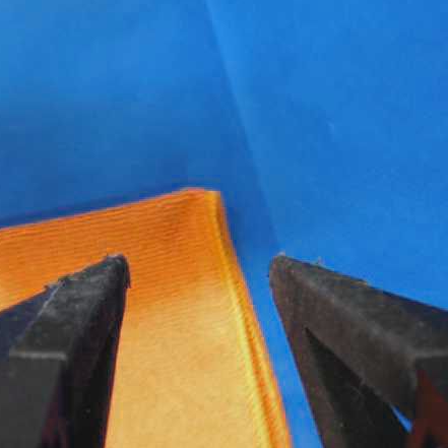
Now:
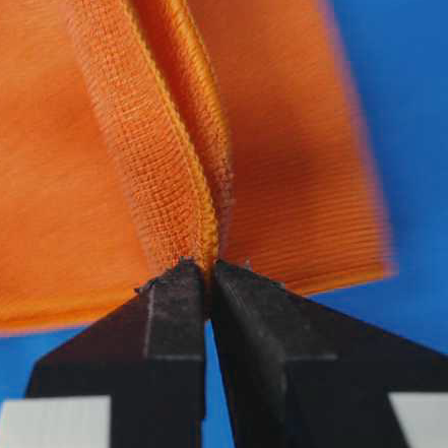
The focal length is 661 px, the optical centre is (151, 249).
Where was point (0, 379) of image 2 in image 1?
out of view
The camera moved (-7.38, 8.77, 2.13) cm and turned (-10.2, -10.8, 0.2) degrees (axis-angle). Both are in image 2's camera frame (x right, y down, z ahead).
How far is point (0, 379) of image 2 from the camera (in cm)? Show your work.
In image 1: out of view, so can't triangulate
Depth by eye ≈ 24.4 cm
